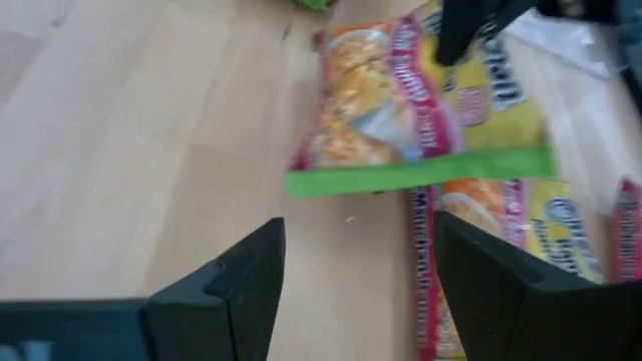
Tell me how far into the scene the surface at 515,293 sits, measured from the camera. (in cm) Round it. roughly 6 cm
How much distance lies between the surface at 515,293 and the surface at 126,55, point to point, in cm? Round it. roughly 24 cm
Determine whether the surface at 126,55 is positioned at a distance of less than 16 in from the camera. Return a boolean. true
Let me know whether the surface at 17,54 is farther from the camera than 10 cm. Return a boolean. true
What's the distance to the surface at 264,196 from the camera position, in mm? roughly 198 mm
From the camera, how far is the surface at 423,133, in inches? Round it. roughly 6 in
